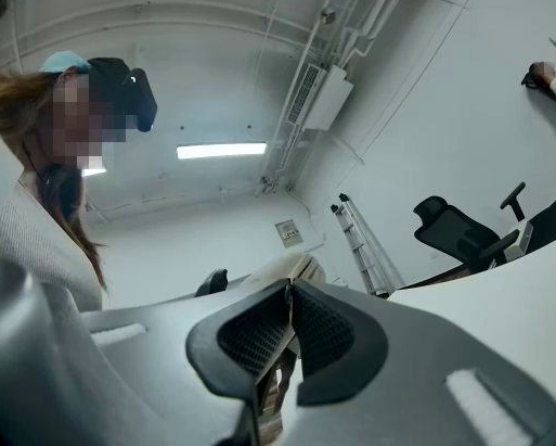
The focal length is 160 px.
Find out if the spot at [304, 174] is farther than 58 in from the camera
Yes.

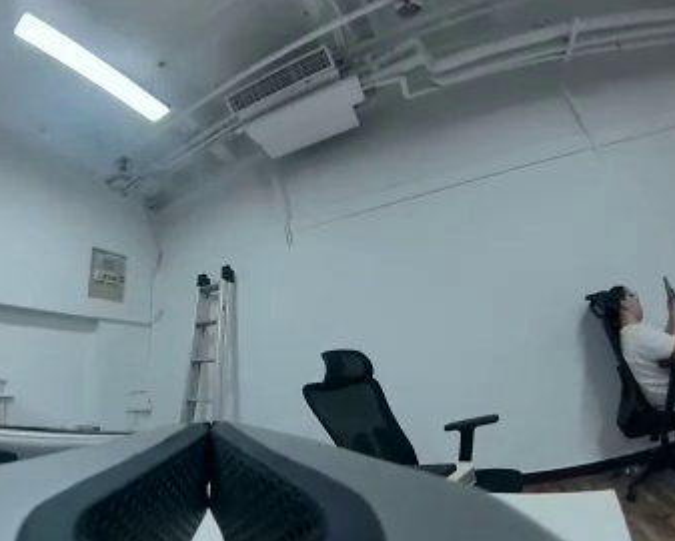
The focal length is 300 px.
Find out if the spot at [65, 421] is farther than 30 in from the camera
Yes.

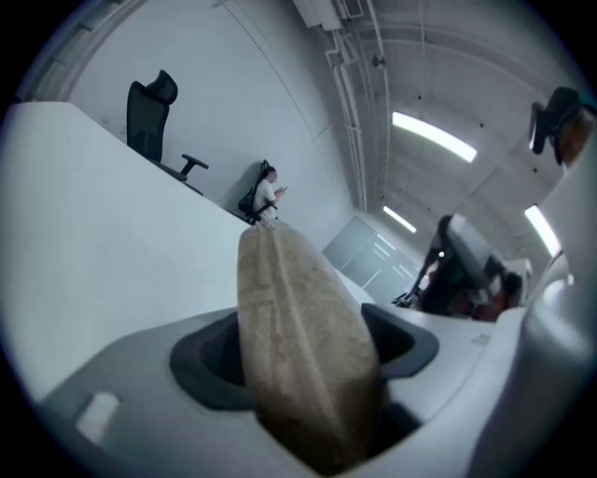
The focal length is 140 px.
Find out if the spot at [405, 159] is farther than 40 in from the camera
Yes.

